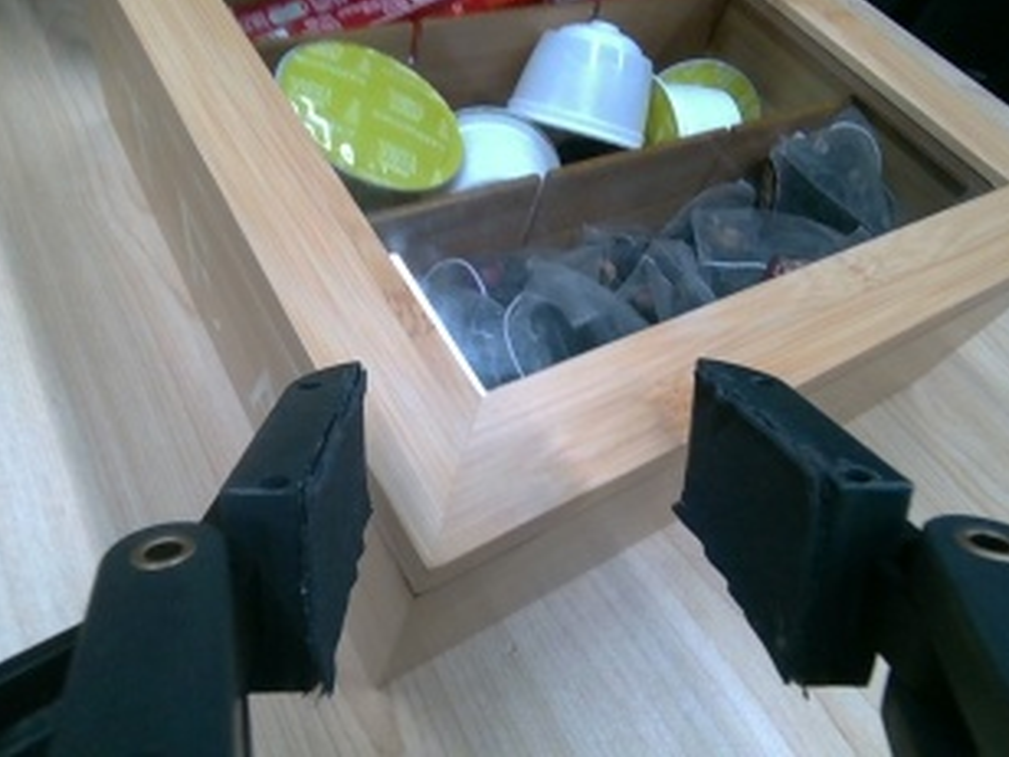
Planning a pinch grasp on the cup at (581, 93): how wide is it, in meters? 0.039 m
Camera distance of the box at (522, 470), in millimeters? 118 mm
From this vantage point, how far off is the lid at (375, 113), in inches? 7.4 in
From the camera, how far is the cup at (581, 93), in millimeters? 217 mm
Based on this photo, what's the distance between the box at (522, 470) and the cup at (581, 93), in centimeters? 14.4 cm
